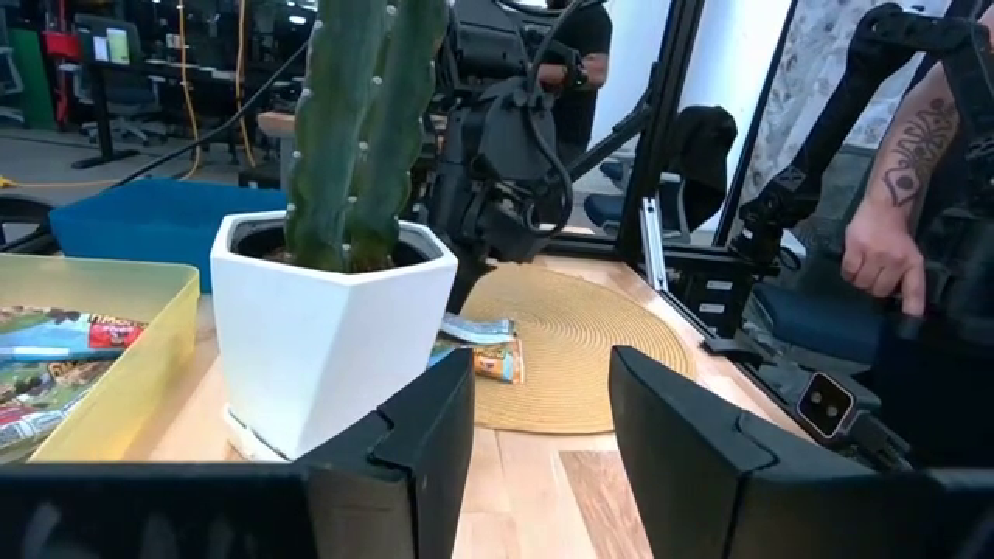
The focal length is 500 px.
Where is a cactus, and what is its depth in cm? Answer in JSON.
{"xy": [367, 92], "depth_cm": 25.4}
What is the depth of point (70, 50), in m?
3.395
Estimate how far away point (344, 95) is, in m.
0.251
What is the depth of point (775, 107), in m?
2.885
